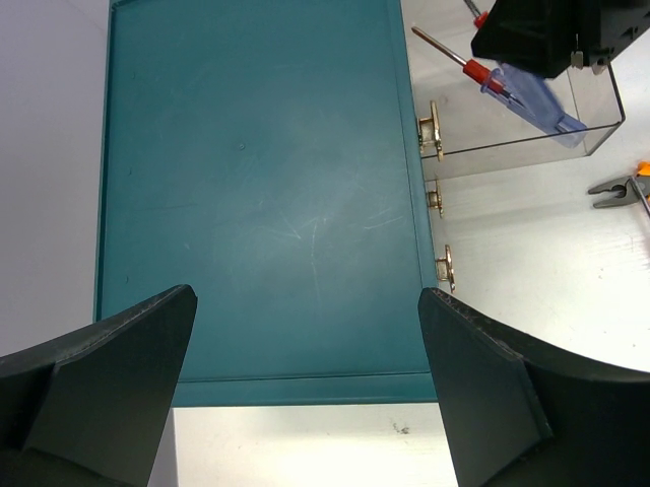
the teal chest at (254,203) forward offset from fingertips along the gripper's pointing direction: 10 cm.
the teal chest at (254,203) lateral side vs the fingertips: Left.
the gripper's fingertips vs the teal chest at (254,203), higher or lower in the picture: Lower.
